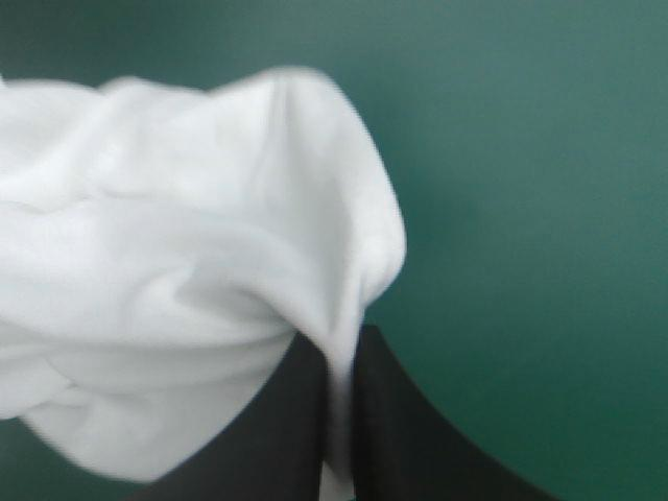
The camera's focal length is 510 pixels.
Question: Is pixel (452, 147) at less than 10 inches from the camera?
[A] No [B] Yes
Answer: [B] Yes

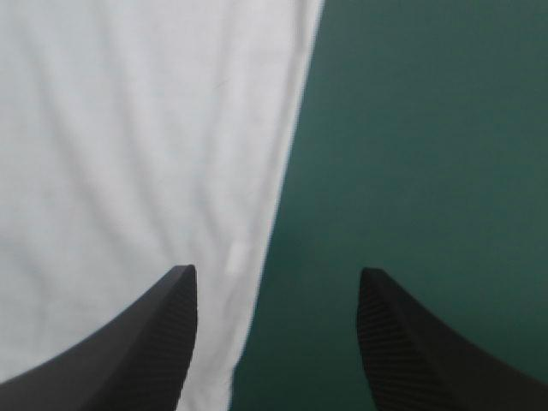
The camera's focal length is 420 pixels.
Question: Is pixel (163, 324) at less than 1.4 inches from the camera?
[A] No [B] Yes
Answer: [A] No

